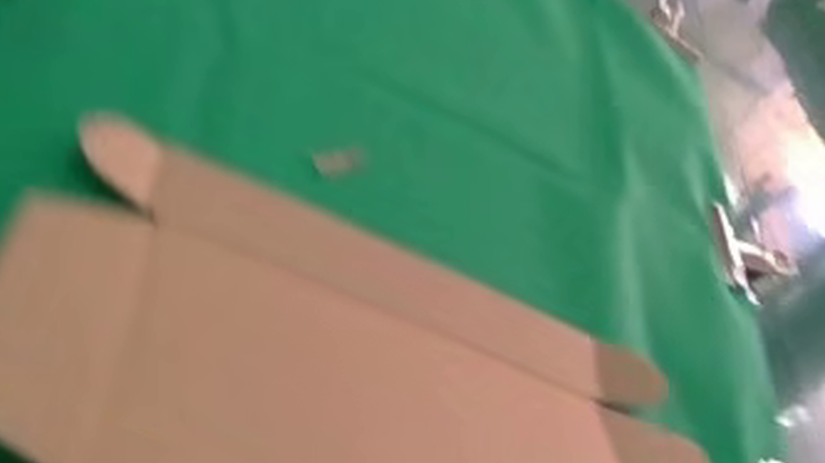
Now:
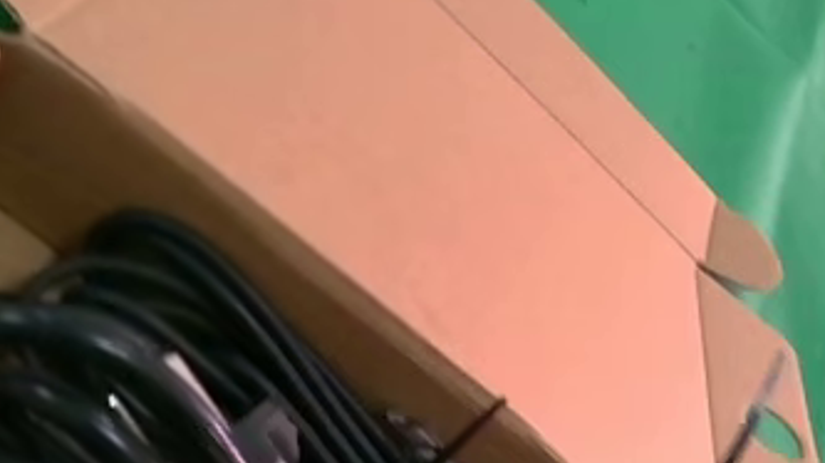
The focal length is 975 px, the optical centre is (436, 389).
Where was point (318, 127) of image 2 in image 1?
[284, 450]
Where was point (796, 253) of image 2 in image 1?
[672, 352]
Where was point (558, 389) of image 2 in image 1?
out of view
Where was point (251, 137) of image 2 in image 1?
out of view
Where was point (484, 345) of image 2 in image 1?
out of view
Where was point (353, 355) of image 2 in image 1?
out of view
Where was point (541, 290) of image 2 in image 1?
out of view
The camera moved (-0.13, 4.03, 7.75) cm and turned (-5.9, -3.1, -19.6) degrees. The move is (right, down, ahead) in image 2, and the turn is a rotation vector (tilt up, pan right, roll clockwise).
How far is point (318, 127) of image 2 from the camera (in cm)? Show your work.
Same point in image 1: (284, 450)
Lens distortion: small
With the camera's turn undone = (284, 450) rotated by (5.9, 3.1, 19.6) degrees = (342, 306)
Parallax in y = 306 - 127 = 179 px
Pixels from centre = 306 - 389 = -83 px
Depth = (focal length × move down - pixels from centre × move ahead) / parallax = (975 × 4.03 - (-83) × 7.75) / 179 = (3929.25 - (-643.25)) / 179 = 4572.5 / 179 = 25.5 cm
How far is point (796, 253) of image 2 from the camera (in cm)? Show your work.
Same point in image 1: (672, 352)
Lens distortion: small
With the camera's turn undone = (672, 352) rotated by (5.9, 3.1, 19.6) degrees = (745, 344)
Parallax in y = 344 - 253 = 91 px
Pixels from centre = 344 - 389 = -45 px
Depth = (focal length × move down - pixels from centre × move ahead) / parallax = (975 × 4.03 - (-45) × 7.75) / 91 = (3929.25 - (-348.75)) / 91 = 4278 / 91 = 47.0 cm
